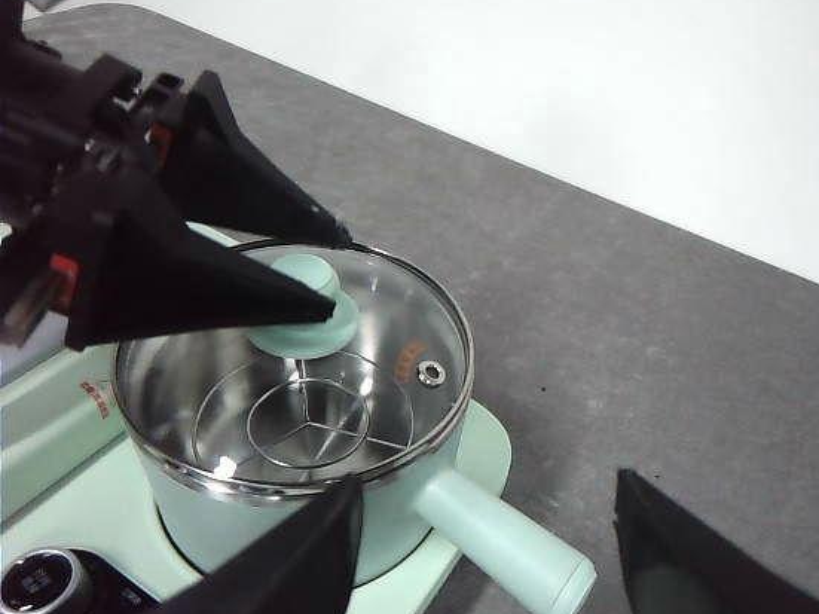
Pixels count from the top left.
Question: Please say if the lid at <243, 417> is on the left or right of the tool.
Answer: left

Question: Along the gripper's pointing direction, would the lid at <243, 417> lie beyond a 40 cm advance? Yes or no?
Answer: No.

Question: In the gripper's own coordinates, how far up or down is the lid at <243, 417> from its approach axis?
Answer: 8.0 cm down.

